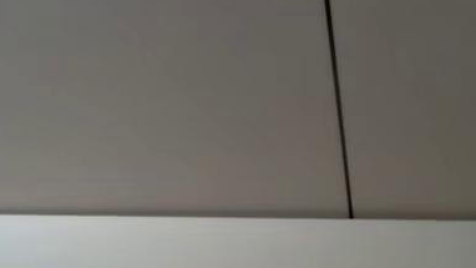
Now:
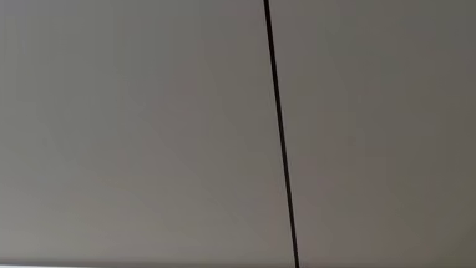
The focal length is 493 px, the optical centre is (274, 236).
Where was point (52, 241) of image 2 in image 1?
[94, 191]
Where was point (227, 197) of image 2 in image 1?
[274, 139]
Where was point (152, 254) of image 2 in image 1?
[196, 203]
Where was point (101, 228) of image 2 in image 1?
[142, 177]
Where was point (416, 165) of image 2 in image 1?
out of view
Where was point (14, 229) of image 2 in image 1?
[54, 180]
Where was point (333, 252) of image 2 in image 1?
[390, 197]
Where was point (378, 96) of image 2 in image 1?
[448, 15]
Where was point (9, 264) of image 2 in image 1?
[53, 216]
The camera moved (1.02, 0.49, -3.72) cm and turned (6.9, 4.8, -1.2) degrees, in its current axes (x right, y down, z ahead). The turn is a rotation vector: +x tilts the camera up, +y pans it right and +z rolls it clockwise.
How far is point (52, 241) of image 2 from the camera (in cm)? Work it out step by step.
In image 1: (94, 191)
Lens distortion: small
Corrected for the turn = (94, 191) rotated by (-6.9, -4.8, 1.2) degrees = (47, 246)
Disparity in x = 47 − 52 = -5 px, too small to triangulate
Estimated depth ≈ 60.8 cm
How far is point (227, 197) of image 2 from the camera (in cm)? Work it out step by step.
In image 1: (274, 139)
Lens distortion: small
Corrected for the turn = (274, 139) rotated by (-6.9, -4.8, 1.2) degrees = (234, 199)
Disparity in x = 234 − 227 = 7 px, too small to triangulate
Estimated depth ≈ 52.0 cm
